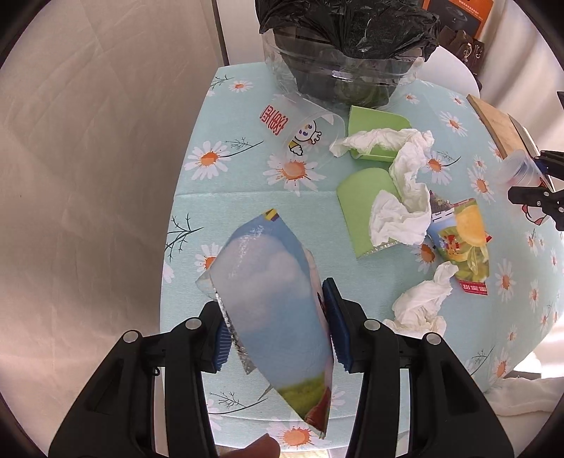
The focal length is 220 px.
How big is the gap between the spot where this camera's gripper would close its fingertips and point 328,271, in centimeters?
8.1

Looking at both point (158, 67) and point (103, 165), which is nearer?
point (103, 165)

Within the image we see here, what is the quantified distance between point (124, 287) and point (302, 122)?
0.43 metres

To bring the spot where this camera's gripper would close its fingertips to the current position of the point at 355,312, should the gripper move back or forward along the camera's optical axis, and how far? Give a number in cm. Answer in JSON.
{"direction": "back", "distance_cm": 4.6}

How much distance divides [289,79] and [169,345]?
11.71 inches

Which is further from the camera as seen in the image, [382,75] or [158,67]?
[158,67]

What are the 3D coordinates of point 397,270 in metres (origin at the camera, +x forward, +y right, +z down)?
(0.195, 0.117, 0.041)

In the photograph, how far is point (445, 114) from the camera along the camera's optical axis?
0.28m

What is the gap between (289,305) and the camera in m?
0.07

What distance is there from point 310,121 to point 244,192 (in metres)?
0.10

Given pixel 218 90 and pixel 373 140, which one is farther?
pixel 218 90

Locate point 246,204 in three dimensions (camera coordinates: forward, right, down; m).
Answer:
(0.224, -0.036, -0.026)

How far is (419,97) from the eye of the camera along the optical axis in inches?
11.58

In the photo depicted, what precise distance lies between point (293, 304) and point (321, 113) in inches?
6.69

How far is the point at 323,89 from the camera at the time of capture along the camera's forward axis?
0.715 feet

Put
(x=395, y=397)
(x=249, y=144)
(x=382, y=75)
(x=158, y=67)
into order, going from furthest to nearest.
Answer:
(x=158, y=67), (x=249, y=144), (x=382, y=75), (x=395, y=397)

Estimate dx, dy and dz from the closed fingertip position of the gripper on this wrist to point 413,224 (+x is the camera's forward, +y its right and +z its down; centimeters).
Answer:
(0.8, 9.7, -3.8)

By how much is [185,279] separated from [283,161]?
0.17m

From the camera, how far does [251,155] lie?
0.809ft

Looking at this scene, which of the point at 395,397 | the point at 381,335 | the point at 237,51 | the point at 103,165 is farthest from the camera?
the point at 237,51

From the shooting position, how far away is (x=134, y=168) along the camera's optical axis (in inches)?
15.39

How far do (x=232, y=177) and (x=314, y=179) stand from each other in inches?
3.62

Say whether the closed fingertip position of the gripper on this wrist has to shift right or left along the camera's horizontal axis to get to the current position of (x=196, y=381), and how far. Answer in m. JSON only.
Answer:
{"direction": "left", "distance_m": 0.025}

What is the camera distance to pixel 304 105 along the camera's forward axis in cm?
17.8

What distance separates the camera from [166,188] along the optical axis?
1.769 feet

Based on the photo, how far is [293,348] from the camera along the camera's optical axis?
65mm

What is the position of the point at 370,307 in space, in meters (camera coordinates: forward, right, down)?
(0.184, 0.084, 0.074)
